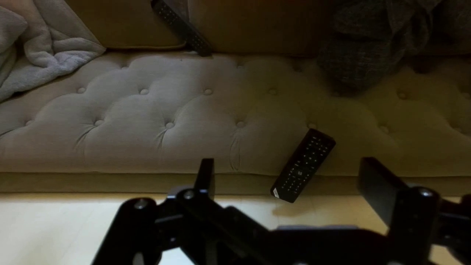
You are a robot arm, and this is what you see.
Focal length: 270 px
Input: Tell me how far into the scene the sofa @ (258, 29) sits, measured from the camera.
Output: Depth: 27.5 inches.
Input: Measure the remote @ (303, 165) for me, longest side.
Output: Best guess, 6.3 inches.
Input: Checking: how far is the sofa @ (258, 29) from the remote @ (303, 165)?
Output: Around 15.1 inches, point to point.
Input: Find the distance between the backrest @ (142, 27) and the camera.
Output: 27.9 inches from the camera.
